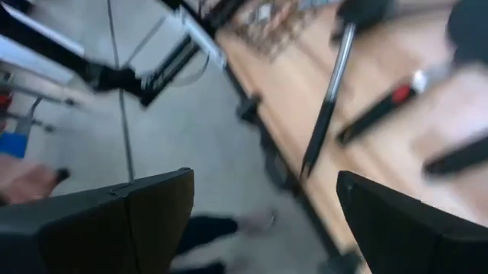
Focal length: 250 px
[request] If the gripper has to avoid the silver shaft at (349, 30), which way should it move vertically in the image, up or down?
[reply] Down
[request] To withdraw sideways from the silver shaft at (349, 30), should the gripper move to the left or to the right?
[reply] Left
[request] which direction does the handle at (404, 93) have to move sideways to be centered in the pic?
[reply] Left
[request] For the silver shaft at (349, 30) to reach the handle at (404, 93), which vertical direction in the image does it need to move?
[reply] Down
